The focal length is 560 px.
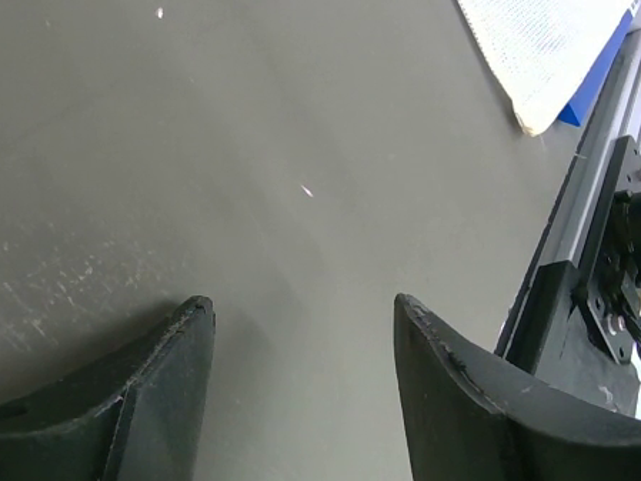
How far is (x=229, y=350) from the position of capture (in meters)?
0.159

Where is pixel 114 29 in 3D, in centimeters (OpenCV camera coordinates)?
(-5.6, -5.7, 14.8)

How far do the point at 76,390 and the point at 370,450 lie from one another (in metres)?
0.133

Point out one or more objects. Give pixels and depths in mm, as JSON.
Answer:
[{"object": "table", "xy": [120, 109], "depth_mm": 146}]

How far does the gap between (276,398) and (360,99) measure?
0.121 meters

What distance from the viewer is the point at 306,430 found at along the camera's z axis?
6.88 inches

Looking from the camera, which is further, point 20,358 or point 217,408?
point 217,408

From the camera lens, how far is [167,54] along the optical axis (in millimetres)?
160

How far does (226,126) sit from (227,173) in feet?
0.050

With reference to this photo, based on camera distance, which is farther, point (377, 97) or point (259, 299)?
point (377, 97)

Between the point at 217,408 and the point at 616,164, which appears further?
the point at 616,164

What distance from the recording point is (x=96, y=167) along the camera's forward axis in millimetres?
138

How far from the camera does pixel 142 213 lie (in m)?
0.146

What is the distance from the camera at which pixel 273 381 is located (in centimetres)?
16.8

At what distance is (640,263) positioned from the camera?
37.6 centimetres

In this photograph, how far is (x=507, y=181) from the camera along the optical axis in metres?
0.303

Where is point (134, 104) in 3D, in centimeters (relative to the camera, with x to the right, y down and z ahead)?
(-5.0, -3.7, 14.9)

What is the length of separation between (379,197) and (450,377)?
5.30 inches
